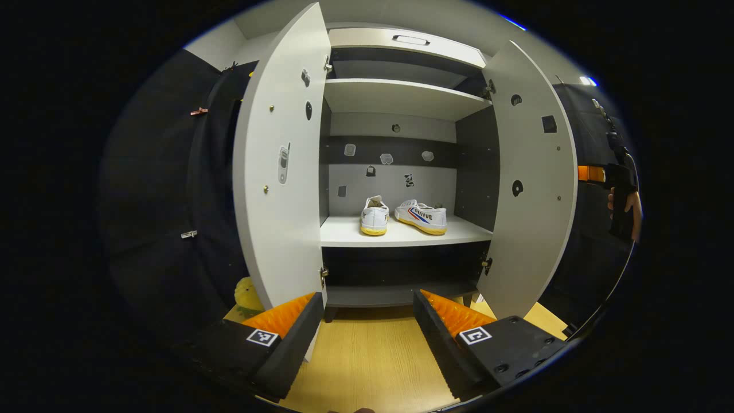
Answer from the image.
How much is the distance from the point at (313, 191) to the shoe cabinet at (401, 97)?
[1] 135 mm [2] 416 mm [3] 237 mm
[2]
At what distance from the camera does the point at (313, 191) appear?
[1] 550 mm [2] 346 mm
[2]
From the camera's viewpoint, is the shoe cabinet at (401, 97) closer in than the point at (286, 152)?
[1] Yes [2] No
[2]
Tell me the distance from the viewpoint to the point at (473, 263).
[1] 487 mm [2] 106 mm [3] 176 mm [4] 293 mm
[1]
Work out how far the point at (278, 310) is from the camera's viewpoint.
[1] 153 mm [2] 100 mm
[2]
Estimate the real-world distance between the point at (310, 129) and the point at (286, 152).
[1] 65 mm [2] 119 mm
[2]
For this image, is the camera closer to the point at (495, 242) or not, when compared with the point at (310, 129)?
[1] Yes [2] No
[2]
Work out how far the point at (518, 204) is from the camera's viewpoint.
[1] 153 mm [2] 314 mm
[2]
